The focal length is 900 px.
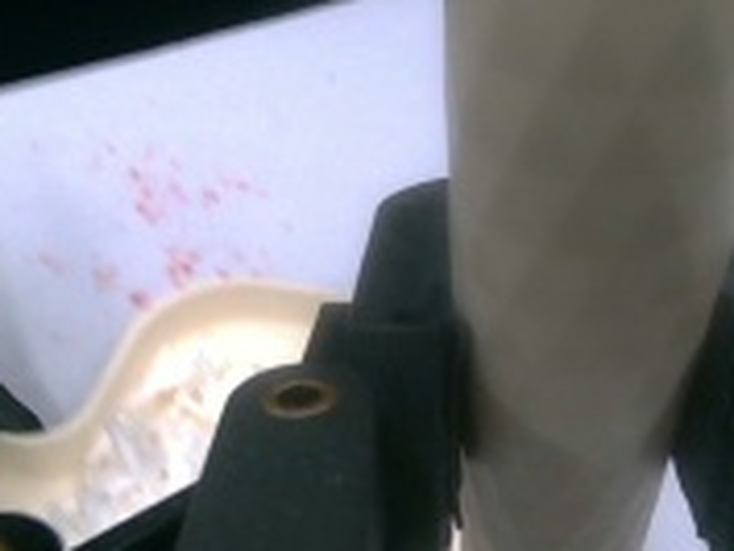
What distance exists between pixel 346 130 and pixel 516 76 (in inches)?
13.70

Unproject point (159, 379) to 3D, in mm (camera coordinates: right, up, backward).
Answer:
(-65, -33, -302)

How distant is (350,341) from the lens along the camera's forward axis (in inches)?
3.11

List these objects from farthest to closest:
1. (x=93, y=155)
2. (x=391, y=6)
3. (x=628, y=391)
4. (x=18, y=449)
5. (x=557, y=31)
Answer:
(x=391, y=6) → (x=93, y=155) → (x=18, y=449) → (x=628, y=391) → (x=557, y=31)

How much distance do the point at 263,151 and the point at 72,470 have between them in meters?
0.17

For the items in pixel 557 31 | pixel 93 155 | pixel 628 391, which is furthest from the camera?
pixel 93 155

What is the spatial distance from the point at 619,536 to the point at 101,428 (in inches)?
8.52

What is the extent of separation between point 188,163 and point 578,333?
1.095ft

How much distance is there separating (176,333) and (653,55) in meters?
0.27

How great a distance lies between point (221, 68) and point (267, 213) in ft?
0.39

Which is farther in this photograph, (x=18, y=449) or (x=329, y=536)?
(x=18, y=449)

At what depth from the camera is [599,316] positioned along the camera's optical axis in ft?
0.24

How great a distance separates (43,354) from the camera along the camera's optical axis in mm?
313

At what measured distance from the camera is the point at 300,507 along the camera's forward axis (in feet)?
0.20

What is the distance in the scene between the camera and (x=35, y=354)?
31.3cm

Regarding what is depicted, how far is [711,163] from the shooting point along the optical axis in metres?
0.06

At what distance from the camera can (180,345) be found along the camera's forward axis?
309 millimetres

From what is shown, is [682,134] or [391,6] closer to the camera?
[682,134]

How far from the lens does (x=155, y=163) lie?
391 mm

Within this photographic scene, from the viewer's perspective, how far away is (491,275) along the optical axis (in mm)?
75

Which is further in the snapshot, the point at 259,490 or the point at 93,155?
the point at 93,155

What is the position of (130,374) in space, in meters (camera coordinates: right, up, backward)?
(-0.073, -0.031, -0.298)

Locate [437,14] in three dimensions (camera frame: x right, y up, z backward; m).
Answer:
(0.039, 0.143, -0.487)
